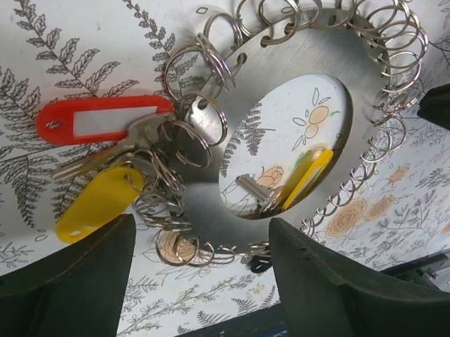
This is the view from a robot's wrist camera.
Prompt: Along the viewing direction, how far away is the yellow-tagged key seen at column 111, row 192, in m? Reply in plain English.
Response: Along the camera's viewing axis, the yellow-tagged key seen at column 111, row 192 is 0.140 m out.

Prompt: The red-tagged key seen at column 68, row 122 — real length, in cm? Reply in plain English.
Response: The longest visible dimension of the red-tagged key seen at column 68, row 122 is 3.9 cm.

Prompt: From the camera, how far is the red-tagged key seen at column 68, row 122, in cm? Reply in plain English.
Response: The distance from the camera to the red-tagged key seen at column 68, row 122 is 11.4 cm.

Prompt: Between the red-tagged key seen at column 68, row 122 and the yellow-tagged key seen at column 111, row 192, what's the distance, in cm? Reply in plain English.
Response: Between the red-tagged key seen at column 68, row 122 and the yellow-tagged key seen at column 111, row 192, the distance is 3.7 cm.

